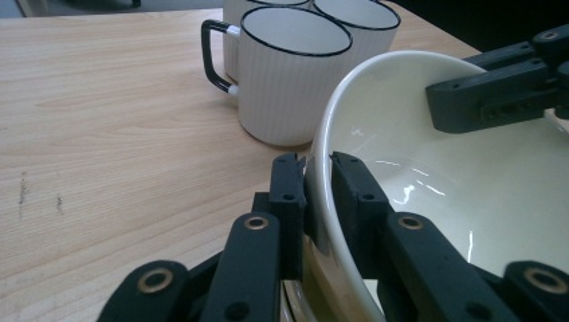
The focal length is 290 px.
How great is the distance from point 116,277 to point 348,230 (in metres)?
0.162

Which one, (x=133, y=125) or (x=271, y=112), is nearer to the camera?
(x=271, y=112)

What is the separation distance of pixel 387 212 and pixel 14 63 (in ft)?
1.261

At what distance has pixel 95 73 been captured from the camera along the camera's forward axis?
301mm

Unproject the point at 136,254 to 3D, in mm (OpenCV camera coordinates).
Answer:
(-95, 60, 185)

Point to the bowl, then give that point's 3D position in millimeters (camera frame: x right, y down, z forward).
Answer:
(430,195), at (78, 18, 155)

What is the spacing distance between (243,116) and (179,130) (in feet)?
0.197

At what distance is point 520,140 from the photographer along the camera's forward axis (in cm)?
13.1

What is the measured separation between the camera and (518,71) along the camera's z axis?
112 millimetres

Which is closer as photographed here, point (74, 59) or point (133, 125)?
point (133, 125)

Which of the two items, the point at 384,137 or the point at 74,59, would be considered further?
the point at 74,59

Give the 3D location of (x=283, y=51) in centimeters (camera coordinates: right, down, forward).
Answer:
(-0.1, -7.5, 19.9)

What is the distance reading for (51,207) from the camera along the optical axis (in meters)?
0.197

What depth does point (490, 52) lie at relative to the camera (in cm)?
13.7

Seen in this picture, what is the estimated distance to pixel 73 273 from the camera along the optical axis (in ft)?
0.563

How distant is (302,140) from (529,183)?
165 mm

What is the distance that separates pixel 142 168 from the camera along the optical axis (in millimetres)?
230

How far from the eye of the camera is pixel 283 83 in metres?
0.216
